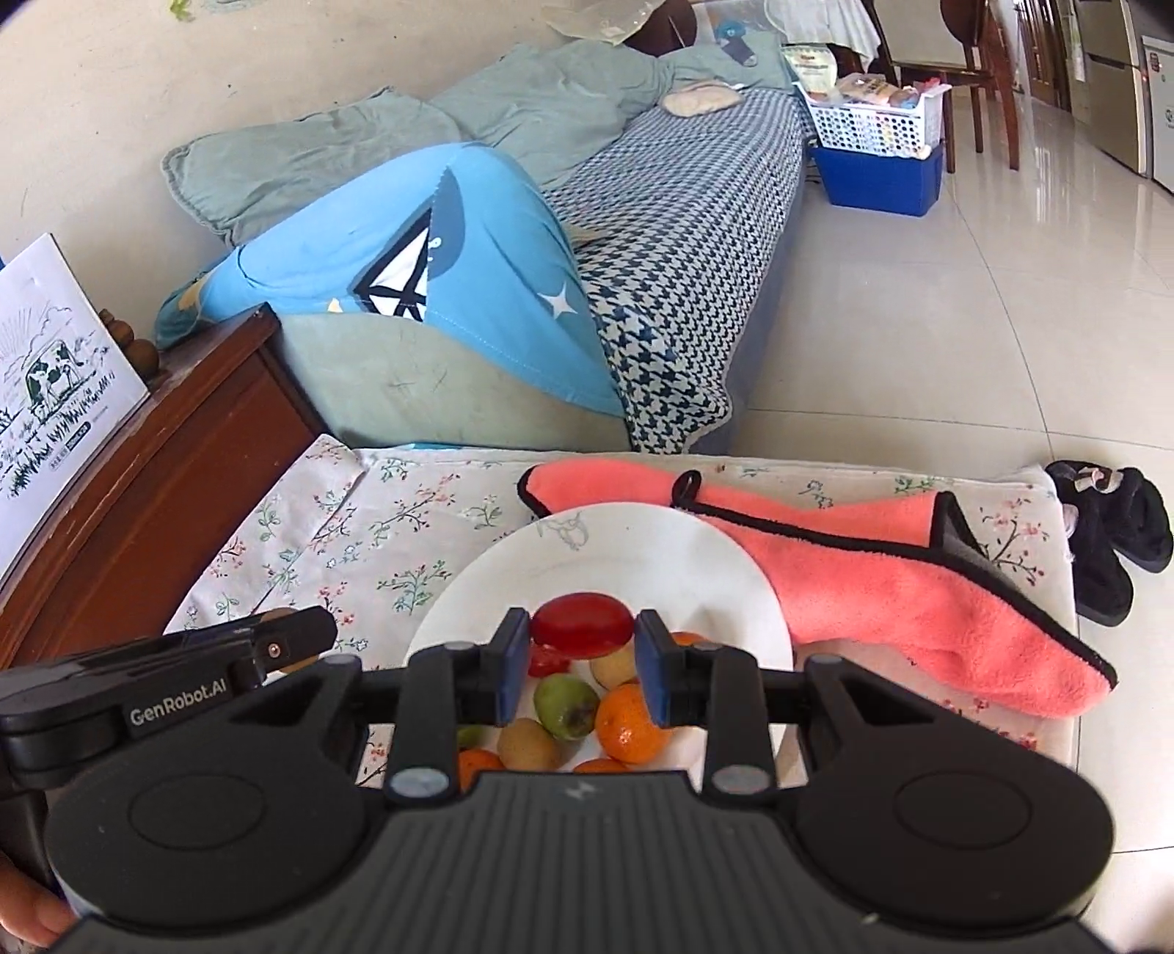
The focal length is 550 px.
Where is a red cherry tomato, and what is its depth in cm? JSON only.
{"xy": [577, 624], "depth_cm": 13.4}
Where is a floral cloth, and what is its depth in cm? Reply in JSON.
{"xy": [368, 534], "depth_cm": 42.5}
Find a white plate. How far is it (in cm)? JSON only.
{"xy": [654, 558], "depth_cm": 27.9}
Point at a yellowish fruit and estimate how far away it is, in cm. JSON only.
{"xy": [613, 671], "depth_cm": 22.9}
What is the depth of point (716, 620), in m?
0.243
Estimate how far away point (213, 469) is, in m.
0.419
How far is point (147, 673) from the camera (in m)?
0.099
